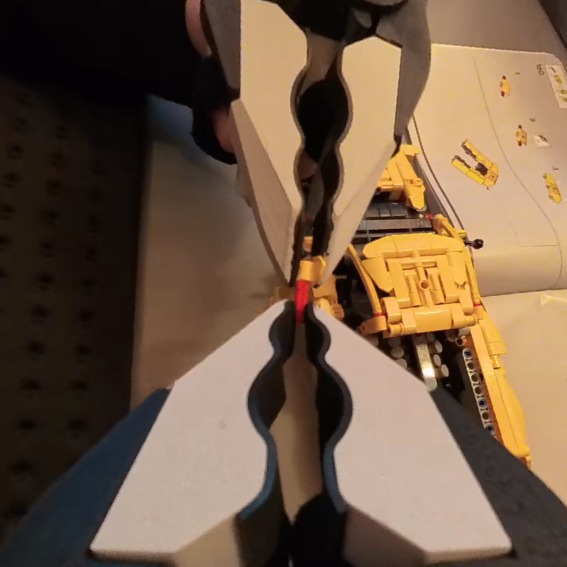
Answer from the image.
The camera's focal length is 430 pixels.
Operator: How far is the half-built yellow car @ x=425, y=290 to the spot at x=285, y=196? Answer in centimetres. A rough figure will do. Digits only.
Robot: 13
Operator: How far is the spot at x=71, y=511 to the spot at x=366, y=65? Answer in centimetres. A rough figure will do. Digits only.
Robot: 18
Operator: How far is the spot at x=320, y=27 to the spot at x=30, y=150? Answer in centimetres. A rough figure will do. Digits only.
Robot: 20
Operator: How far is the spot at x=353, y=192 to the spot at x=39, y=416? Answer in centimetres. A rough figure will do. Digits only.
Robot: 20
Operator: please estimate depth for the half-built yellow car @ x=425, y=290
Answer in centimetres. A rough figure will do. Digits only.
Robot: 25
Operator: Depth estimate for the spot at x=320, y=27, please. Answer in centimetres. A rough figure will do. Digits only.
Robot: 20
